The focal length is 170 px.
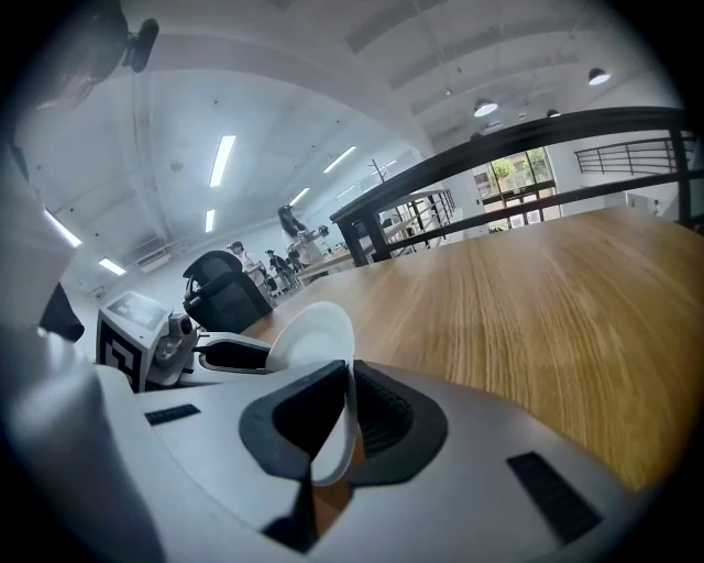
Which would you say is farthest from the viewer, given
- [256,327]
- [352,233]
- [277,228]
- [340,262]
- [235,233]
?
[277,228]

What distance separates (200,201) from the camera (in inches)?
130.59

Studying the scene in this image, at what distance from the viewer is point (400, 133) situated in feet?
8.010

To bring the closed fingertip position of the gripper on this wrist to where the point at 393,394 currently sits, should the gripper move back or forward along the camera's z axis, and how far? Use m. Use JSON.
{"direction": "back", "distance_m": 0.031}

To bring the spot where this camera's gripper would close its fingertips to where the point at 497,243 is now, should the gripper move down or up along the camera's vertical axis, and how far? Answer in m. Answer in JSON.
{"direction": "up", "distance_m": 0.140}

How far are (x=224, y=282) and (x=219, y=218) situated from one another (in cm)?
570.3

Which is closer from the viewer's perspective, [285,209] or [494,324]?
[494,324]

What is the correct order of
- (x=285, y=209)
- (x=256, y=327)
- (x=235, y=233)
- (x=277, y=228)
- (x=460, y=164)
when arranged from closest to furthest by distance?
(x=460, y=164)
(x=256, y=327)
(x=285, y=209)
(x=235, y=233)
(x=277, y=228)

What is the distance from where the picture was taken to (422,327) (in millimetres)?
207

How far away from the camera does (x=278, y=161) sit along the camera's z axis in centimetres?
397.0

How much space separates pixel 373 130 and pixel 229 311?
606.2 centimetres

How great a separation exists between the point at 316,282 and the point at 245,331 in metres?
0.396

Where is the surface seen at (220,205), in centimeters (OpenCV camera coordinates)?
(-382.3, -228.3, 402.5)

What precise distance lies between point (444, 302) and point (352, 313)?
0.178 meters

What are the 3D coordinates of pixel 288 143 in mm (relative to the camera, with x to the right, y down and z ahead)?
(-1536, -3573, 3461)

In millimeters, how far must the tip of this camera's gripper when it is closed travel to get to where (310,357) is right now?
57

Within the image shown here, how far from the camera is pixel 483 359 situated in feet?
0.403

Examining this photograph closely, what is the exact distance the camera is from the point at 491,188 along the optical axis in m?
5.206

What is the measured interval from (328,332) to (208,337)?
157 millimetres

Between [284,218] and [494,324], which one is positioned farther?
[284,218]

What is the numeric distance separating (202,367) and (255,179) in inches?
224.61

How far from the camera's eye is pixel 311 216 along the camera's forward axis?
6848mm

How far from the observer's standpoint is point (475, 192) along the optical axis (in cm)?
560.7

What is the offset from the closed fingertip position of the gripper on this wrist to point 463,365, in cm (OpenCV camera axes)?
(11.6, 2.7, 2.2)

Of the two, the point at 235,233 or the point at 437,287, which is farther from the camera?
the point at 235,233

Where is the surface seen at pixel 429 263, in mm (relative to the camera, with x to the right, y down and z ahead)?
(204, -44, 391)

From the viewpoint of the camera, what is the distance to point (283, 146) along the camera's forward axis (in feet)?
11.408
